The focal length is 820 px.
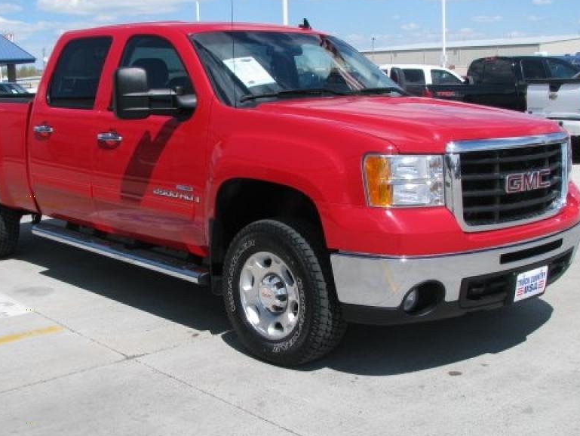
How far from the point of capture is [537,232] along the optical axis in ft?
15.6

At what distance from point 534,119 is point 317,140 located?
1500 mm

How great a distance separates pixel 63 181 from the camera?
21.1 feet

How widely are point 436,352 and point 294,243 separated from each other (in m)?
1.27

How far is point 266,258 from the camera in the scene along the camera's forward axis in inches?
192

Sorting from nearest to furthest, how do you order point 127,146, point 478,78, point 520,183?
point 520,183 → point 127,146 → point 478,78

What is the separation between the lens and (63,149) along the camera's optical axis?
635 centimetres

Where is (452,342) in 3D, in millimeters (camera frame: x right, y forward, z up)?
(1057, 5361, -812)

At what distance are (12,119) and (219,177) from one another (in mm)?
2906

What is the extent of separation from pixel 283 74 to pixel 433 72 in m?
18.0

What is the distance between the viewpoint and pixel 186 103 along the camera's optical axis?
5.21 metres

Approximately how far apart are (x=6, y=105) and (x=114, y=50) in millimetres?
1641

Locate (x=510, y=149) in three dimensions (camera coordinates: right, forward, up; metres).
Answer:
(1.24, 4.65, 0.39)

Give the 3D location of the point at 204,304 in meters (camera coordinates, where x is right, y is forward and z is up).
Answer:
(-0.67, 6.34, -0.68)

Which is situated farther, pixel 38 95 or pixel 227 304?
pixel 38 95

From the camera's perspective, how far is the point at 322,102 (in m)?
5.22

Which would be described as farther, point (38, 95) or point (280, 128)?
point (38, 95)

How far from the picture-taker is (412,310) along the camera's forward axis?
4.46 meters

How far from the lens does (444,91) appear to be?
1860 centimetres

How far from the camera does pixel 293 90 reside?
5.41 metres

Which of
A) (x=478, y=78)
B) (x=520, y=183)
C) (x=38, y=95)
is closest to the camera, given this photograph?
(x=520, y=183)

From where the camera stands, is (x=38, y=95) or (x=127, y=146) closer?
(x=127, y=146)

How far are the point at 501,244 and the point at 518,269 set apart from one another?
0.23m
